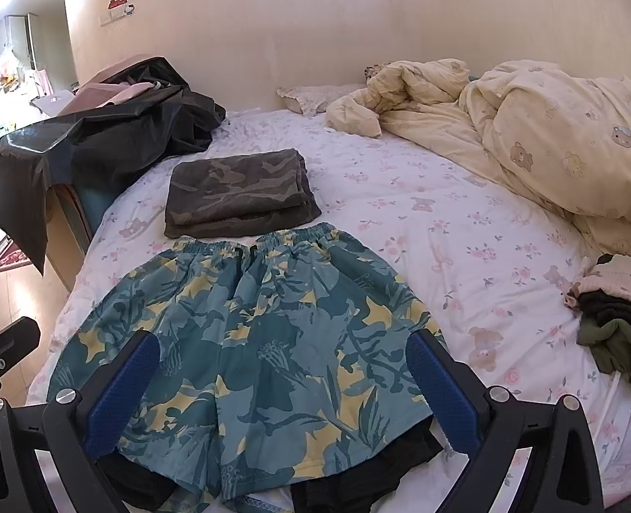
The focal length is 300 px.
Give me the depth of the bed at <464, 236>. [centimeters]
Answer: 47.1 cm
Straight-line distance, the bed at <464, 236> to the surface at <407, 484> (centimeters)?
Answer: 39.9 cm
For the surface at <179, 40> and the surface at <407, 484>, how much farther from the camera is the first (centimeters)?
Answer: 96.8 cm
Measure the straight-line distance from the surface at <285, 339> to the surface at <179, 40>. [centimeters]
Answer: 165.3 cm
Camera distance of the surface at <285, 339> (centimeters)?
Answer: 31.8 cm
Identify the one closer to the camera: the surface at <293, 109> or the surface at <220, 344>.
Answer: the surface at <220, 344>
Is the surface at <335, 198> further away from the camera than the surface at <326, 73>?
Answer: no
